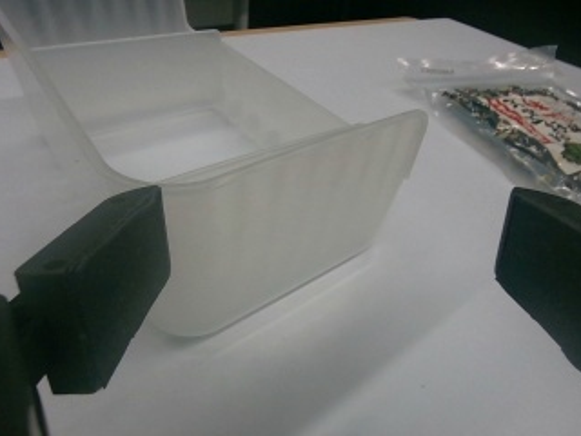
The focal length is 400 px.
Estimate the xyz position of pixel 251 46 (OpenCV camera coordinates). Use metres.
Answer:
(-0.044, -0.197, 0.455)

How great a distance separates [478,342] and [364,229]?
0.250 ft

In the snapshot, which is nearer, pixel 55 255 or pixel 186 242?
pixel 55 255

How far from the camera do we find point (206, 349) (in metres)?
0.167

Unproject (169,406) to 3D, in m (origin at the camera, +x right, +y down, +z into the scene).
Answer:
(-0.045, 0.070, 0.148)

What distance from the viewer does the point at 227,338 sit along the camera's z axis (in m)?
0.172

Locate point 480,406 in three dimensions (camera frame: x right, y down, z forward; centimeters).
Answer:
(7.9, 7.8, 16.0)

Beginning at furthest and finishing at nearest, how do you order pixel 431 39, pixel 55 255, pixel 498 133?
pixel 431 39
pixel 498 133
pixel 55 255

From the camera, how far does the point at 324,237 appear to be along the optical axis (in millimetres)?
175

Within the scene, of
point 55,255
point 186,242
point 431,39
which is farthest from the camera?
point 431,39

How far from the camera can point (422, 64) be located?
458 mm

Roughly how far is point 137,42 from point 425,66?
332mm

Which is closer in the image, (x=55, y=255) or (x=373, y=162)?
(x=55, y=255)

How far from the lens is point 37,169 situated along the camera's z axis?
250 millimetres

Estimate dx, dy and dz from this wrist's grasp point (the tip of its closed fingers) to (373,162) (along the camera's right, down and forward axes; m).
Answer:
(0.019, -0.025, 0.048)

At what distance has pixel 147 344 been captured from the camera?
0.168 metres

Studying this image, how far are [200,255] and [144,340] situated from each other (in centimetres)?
6.6

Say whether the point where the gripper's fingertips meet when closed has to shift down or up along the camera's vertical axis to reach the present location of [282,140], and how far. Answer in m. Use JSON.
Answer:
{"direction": "up", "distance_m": 0.055}

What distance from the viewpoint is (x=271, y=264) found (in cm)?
16.4

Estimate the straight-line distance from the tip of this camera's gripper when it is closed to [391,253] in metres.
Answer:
0.121

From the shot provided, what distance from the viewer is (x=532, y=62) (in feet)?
1.572

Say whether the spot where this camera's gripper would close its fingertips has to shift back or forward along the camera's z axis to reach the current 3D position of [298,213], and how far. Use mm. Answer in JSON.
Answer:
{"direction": "forward", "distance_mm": 38}

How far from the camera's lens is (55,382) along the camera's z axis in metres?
0.067

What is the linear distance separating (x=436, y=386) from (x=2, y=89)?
37.2 cm

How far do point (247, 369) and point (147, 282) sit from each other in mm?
89

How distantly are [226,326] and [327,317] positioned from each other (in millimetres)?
47

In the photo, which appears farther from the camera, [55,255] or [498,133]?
[498,133]
